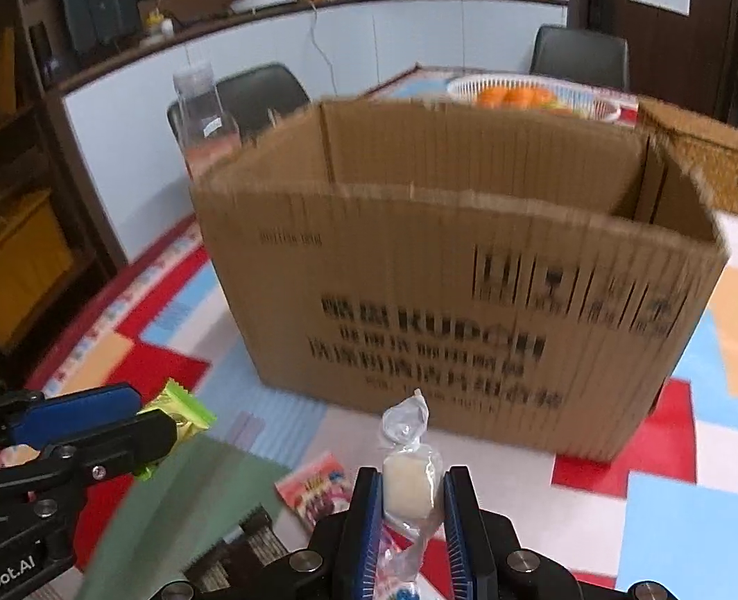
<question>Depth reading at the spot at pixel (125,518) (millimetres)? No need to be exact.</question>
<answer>221 millimeters</answer>
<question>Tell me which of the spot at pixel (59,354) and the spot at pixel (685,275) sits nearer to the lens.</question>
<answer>the spot at pixel (685,275)</answer>
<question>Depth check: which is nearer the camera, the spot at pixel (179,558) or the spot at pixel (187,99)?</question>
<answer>the spot at pixel (179,558)</answer>
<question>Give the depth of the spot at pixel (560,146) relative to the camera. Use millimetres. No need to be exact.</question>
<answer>242 millimeters</answer>
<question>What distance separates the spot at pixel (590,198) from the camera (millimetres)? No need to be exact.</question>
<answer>253 millimeters</answer>
